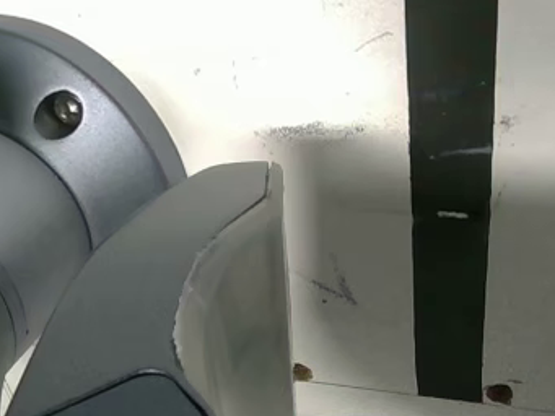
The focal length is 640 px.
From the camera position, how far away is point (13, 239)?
0.496ft

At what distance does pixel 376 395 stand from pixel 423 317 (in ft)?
0.126

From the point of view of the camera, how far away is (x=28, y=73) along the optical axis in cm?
16.5

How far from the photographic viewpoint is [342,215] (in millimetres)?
178

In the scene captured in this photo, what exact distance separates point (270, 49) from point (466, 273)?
81 millimetres

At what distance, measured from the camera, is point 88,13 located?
0.552 ft

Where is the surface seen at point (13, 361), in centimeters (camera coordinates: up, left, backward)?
(-3.8, 6.6, -15.6)

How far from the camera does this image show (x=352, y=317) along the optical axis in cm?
19.5

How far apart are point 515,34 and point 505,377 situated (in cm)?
10.4

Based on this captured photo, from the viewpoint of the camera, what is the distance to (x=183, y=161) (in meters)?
0.183

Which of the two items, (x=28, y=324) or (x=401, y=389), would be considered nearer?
(x=28, y=324)

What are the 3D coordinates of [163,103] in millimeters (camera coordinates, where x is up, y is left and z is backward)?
(29, 31, -175)

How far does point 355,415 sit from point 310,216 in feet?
0.266

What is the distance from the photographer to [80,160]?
16.9 centimetres

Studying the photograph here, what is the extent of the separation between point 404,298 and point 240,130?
0.223 ft

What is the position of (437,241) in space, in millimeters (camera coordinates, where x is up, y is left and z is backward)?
(-9, -43, -173)

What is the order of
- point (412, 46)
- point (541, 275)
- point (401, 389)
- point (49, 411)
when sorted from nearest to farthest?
point (49, 411), point (412, 46), point (541, 275), point (401, 389)

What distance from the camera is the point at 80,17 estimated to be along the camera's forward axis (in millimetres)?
169

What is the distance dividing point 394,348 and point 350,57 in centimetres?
9.3

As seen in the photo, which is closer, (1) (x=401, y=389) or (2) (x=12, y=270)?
(2) (x=12, y=270)

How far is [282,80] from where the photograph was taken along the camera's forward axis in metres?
0.162

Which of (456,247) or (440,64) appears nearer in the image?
(440,64)

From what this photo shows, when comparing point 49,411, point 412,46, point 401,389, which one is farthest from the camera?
point 401,389
